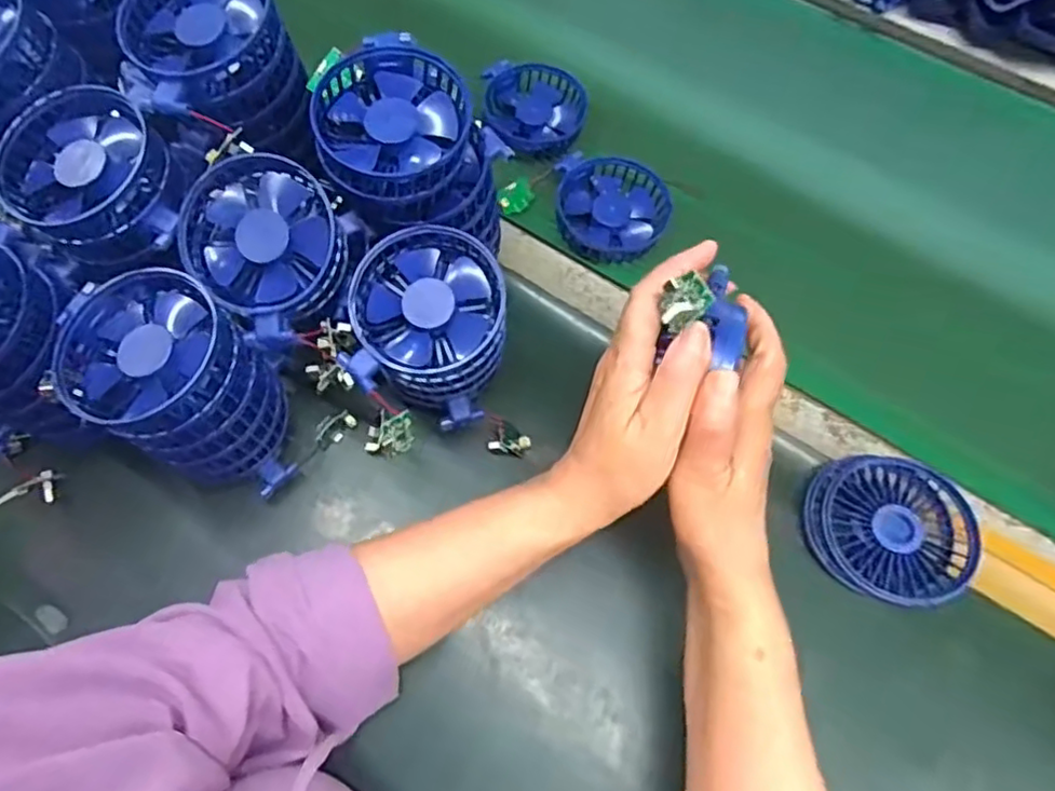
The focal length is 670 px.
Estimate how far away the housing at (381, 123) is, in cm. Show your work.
Opposite edges: (309, 120), (473, 120)
True size ≈ 9.7 cm
Apparent size = 473 − 309 = 164 px
Distance from the camera = focal length × true size / apparent size = 670 × 9.7 / 164 = 39.6 cm
